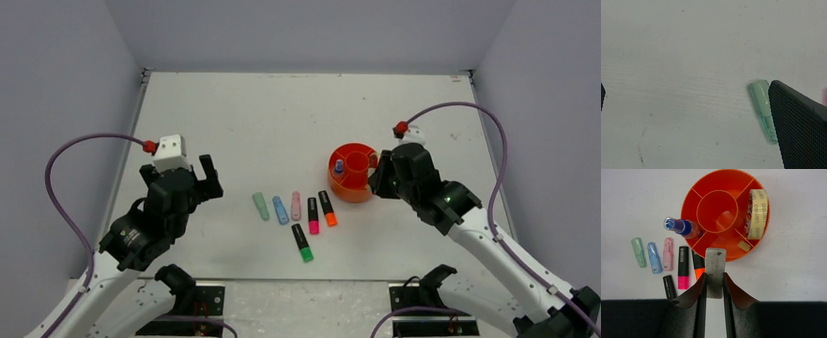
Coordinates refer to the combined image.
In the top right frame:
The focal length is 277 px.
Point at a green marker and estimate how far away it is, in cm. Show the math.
Position in the image: (762, 108)
Edges: (757, 80), (766, 139)
Size in the image = √((766 − 757)² + (139 − 80)²) = 60 px
True size ≈ 7.9 cm
Depth = focal length × true size / size in the image = 277 × 7.9 / 60 = 36.5 cm
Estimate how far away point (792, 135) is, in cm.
11.6
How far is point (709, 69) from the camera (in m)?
0.383
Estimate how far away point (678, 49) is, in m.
0.386
